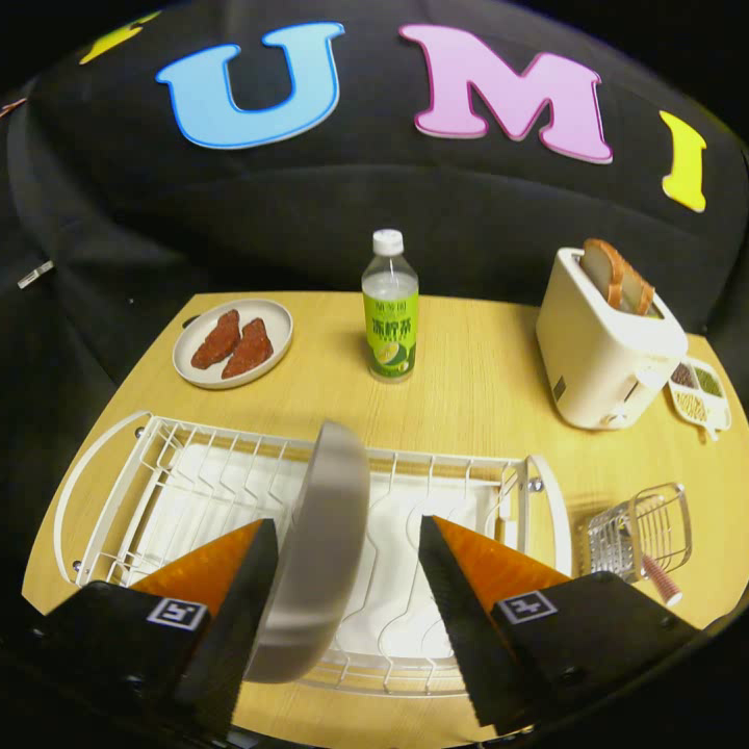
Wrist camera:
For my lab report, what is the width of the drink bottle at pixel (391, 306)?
5.5 cm
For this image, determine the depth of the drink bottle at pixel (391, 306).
32.7 cm
